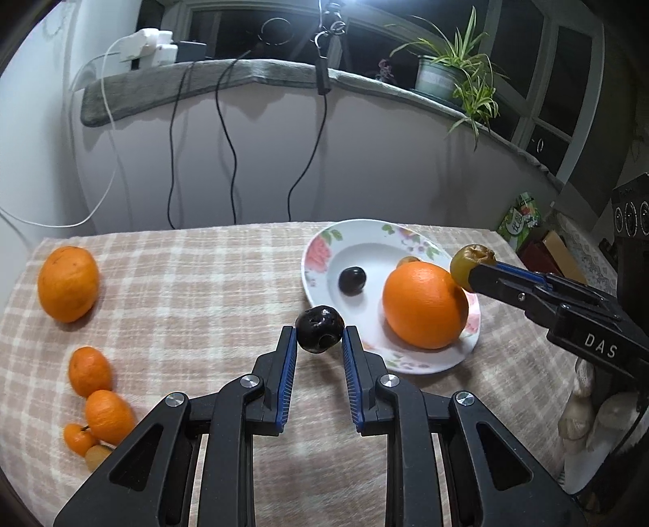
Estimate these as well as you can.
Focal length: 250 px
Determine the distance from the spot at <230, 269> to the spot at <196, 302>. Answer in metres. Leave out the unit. 0.049
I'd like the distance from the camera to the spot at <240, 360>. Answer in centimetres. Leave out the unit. 16.9
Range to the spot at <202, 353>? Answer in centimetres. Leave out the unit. 16.5
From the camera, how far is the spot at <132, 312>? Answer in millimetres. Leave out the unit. 170
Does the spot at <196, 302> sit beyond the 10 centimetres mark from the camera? yes
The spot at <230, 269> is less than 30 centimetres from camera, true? yes
